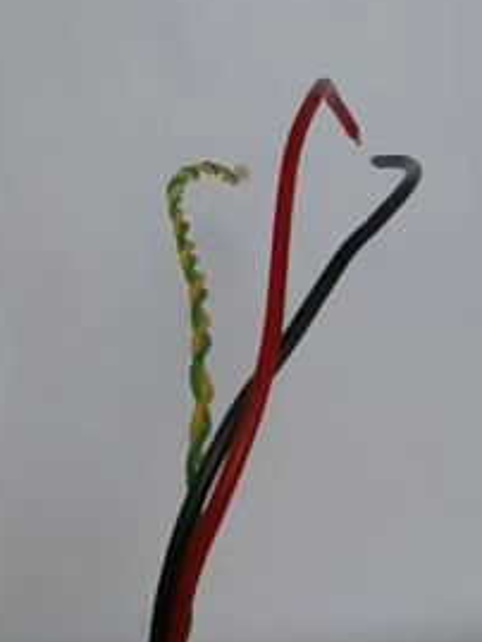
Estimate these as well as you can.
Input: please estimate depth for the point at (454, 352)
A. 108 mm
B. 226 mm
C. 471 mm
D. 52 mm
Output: B
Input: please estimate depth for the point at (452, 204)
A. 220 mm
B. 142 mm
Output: A
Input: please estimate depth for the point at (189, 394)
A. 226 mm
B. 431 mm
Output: A
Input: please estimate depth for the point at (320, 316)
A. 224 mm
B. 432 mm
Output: A
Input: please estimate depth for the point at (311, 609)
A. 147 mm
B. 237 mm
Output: B
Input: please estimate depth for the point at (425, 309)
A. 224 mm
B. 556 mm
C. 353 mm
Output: A
